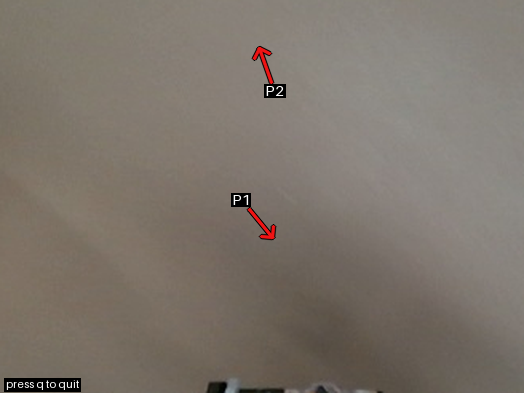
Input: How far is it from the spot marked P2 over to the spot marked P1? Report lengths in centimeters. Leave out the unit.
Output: 10.2
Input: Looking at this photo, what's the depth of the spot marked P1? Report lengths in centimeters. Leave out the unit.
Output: 34.4
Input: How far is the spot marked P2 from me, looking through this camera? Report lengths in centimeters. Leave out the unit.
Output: 34.5
